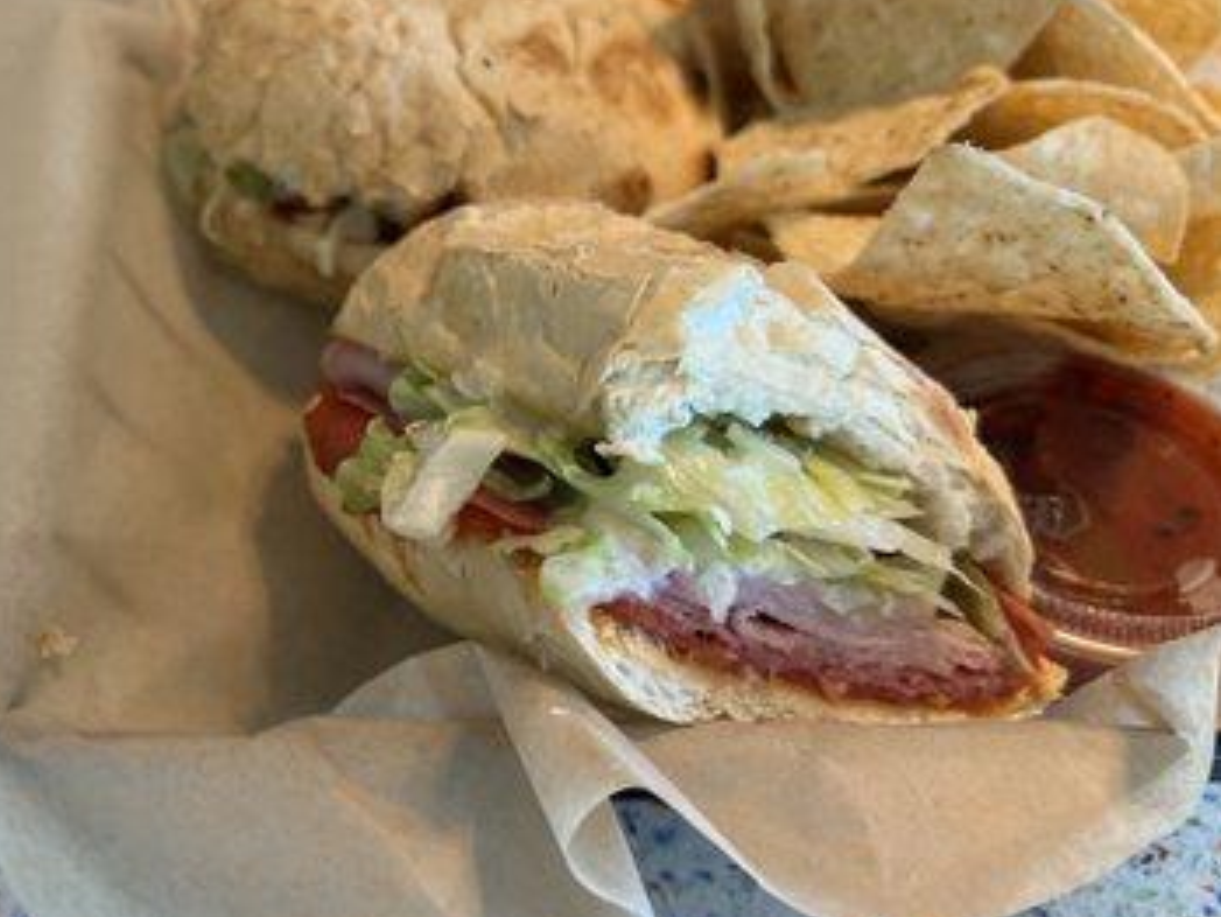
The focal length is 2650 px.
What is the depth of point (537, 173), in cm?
49.8
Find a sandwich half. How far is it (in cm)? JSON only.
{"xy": [669, 477], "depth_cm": 38.9}
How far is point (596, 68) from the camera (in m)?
0.51
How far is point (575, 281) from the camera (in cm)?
40.5
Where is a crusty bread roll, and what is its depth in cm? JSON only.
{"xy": [638, 386], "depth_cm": 38.7}
